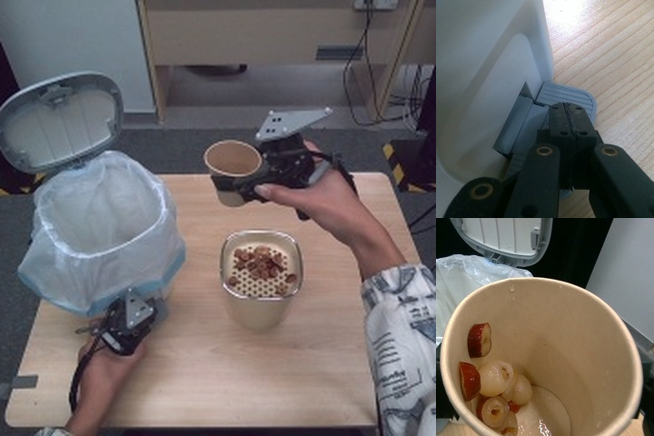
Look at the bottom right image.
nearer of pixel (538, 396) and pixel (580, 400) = pixel (580, 400)
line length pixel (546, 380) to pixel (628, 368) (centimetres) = 8.6
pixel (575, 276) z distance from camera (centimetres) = 158.0
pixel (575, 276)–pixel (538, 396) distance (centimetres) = 151.3
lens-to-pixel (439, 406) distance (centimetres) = 6.9
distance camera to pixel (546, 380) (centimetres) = 15.6
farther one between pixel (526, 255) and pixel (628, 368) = pixel (526, 255)
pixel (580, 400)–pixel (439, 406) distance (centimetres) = 7.9
